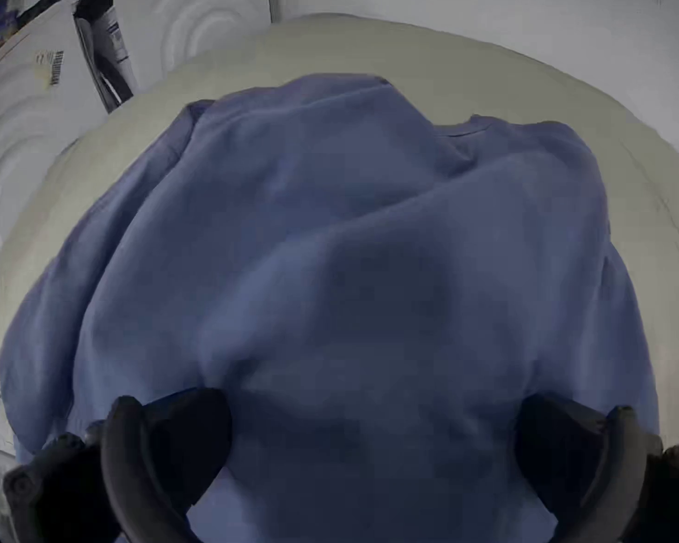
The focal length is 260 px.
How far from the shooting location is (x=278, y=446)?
0.076 metres

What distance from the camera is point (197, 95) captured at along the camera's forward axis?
0.785ft

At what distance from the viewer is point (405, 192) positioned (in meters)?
0.098

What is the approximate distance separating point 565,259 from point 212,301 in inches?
5.73

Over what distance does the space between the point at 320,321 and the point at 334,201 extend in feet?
0.151

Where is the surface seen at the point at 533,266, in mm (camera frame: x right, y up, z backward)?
(75, 2, -83)

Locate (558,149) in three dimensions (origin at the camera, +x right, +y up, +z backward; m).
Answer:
(0.120, 0.071, -0.101)

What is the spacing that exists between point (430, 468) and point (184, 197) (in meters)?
0.142

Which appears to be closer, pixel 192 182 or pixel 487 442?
pixel 487 442

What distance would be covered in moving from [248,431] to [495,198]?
0.423 ft

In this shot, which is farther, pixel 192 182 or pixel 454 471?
pixel 192 182

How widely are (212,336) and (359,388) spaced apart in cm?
5.6

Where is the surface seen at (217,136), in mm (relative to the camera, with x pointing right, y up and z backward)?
(-60, 64, -108)

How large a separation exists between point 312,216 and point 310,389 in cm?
6.3

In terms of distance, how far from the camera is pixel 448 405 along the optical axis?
0.074 metres

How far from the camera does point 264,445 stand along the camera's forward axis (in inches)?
3.03

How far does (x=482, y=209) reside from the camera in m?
0.088

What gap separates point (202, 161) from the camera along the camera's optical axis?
0.104 m

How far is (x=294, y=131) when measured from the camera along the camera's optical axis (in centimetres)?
10.7

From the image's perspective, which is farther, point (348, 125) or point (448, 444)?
point (348, 125)

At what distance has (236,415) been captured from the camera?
8.2 cm
